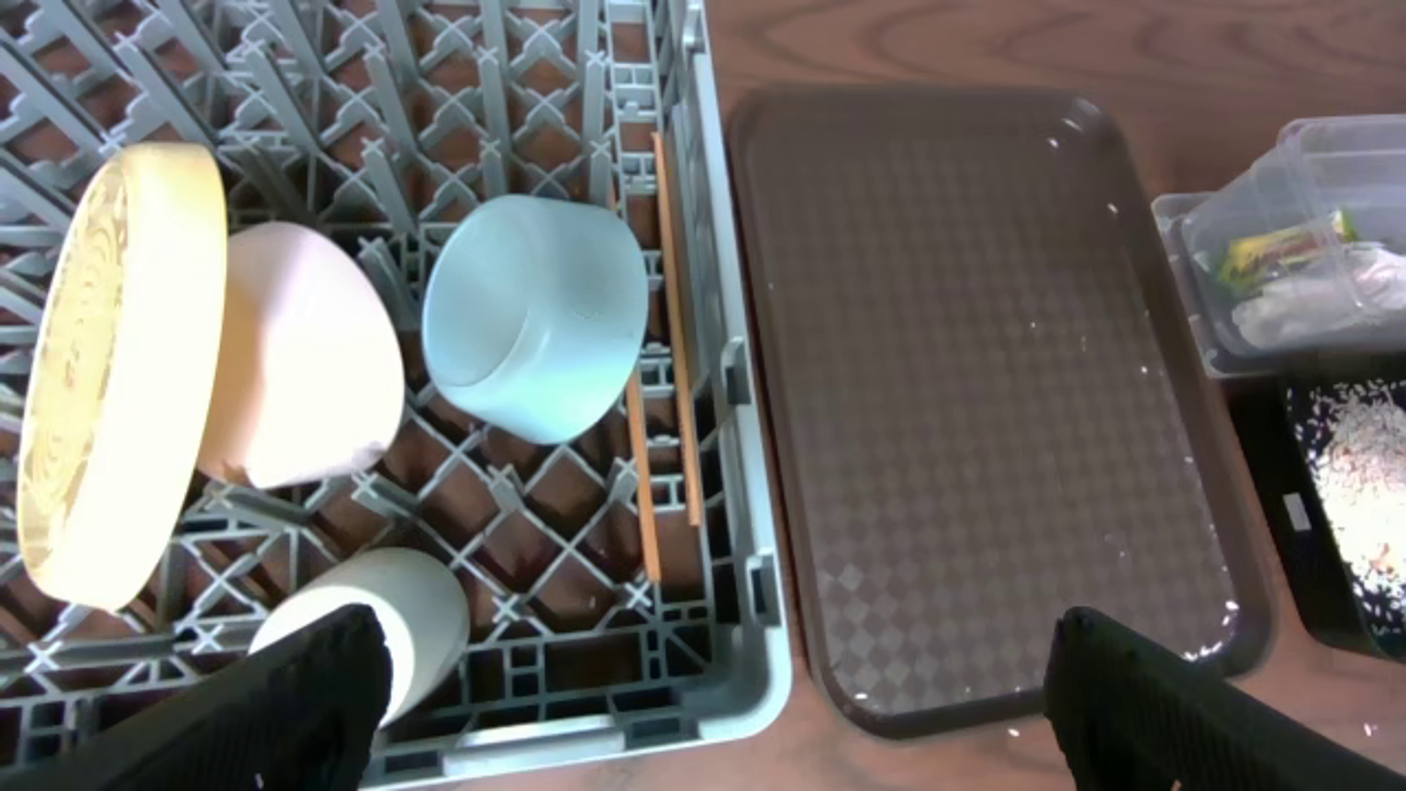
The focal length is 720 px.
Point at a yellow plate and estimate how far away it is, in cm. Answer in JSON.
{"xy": [135, 310], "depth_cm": 22.2}
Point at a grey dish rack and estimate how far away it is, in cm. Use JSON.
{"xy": [383, 110], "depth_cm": 38.6}
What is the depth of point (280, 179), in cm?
39.3
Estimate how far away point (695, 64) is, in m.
0.36
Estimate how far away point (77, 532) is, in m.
0.23
